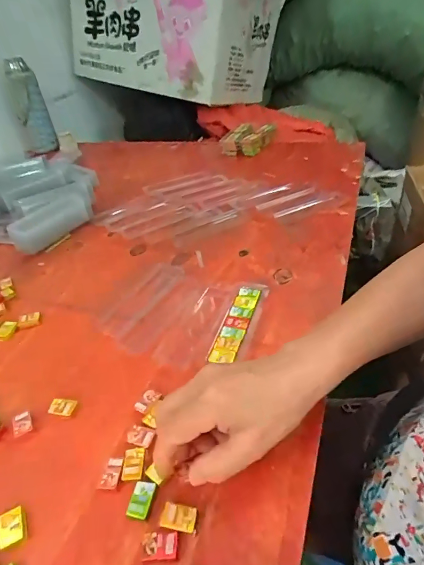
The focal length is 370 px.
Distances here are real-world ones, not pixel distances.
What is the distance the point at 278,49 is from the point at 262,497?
1.26m

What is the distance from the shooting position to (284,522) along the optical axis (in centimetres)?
27.1

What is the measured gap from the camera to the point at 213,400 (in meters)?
0.26

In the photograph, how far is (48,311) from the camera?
1.579ft

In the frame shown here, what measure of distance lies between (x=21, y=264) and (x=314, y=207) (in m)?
0.48

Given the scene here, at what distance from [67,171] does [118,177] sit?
0.357ft

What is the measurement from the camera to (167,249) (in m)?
0.56

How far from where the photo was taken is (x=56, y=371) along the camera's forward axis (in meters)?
0.40

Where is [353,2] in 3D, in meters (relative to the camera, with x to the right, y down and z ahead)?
(0.383, -0.758, 1.002)

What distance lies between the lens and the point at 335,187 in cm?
64.4

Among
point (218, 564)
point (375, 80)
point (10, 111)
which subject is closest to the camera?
point (218, 564)

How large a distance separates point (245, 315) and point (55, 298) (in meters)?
0.26

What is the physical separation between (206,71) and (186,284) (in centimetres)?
66.7

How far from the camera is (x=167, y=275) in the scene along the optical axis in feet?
1.66

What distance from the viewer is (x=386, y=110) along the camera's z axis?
1.28 metres

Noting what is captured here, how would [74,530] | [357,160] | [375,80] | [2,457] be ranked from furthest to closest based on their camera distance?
[375,80]
[357,160]
[2,457]
[74,530]

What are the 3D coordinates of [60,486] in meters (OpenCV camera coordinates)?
(-0.125, 0.168, 0.304)

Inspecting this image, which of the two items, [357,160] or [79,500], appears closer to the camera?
[79,500]

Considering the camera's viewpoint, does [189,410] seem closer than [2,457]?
Yes

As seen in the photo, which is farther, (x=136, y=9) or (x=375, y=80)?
(x=375, y=80)

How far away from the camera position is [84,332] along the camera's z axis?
1.455ft

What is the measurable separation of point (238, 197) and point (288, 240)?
0.511ft

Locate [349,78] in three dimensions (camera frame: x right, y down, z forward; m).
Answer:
(0.454, -0.674, 1.220)
